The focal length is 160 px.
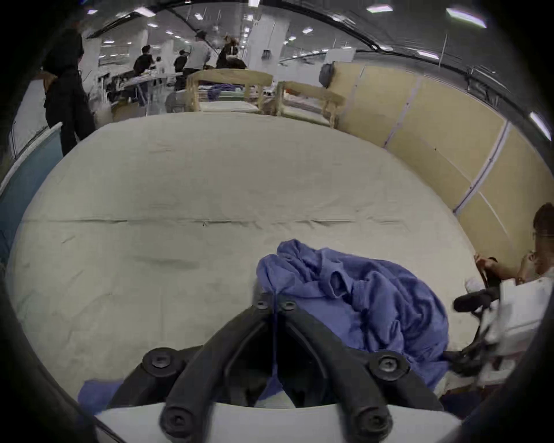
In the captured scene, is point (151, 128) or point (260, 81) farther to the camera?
point (260, 81)

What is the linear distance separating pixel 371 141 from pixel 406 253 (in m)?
1.84

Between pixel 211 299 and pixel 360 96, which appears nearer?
pixel 211 299

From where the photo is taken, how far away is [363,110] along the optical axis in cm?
158.8

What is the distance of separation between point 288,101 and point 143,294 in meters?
1.95

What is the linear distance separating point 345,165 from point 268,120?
43.0 centimetres

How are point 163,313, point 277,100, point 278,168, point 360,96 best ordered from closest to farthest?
point 163,313 → point 278,168 → point 277,100 → point 360,96

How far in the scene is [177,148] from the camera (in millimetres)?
350

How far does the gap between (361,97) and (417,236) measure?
2.24m

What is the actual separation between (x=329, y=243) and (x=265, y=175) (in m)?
0.19

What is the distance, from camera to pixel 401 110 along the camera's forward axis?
1.09 m

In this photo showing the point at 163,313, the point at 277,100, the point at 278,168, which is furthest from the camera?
the point at 277,100

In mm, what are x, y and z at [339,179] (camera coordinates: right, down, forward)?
(166, -113, 407)

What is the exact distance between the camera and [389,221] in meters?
0.34

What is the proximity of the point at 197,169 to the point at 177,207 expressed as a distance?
0.11 m

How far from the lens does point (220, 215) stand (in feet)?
0.80

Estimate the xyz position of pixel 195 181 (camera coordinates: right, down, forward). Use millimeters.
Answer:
(-154, -78, 281)

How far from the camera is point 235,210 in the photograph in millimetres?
257

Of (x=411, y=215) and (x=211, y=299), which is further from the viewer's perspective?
(x=411, y=215)

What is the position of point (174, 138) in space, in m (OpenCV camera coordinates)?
(-0.309, -0.253, 0.391)

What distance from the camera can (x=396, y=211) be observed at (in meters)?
0.38

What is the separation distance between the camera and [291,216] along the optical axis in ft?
0.90

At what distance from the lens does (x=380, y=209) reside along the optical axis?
363 mm
